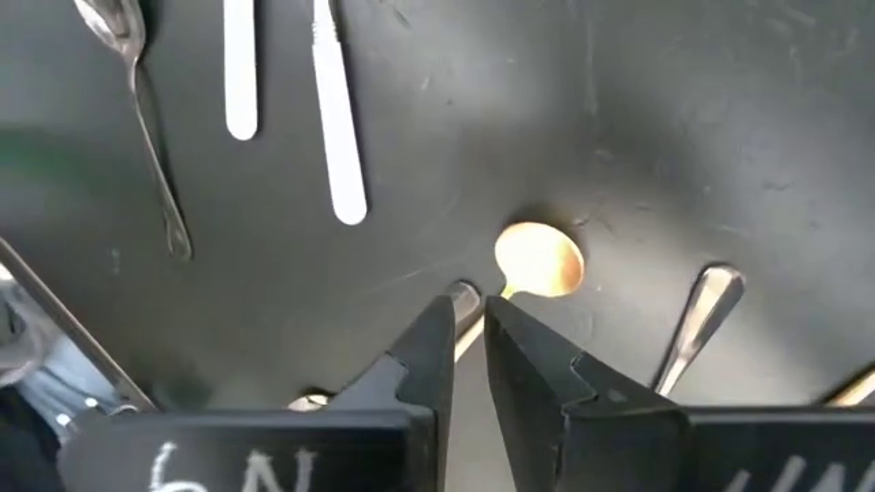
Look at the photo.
With sorted(objs, key=lambda o: -o.x), would the shiny grey spoon at (x=114, y=22) appear before or after a detection at the image's centre column?
Answer:
after
A point one quarter of the way from the shiny grey spoon at (x=114, y=22) toward the gold spoon at (x=539, y=257) lies on which side of the shiny grey spoon at (x=114, y=22), right or left?
Answer:
right
If a gradient fades the image to black at its top edge, which of the gold spoon at (x=539, y=257) or the shiny grey spoon at (x=114, y=22) would be dimmed more?
Answer:
the shiny grey spoon
